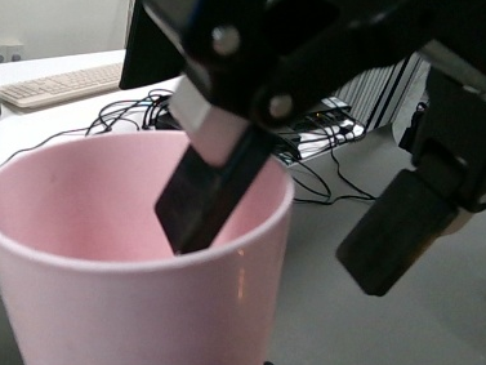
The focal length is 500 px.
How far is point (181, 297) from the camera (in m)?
0.089
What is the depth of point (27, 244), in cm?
12.2
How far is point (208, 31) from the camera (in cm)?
9.9
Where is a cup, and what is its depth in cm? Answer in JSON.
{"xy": [141, 339], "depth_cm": 9.3}
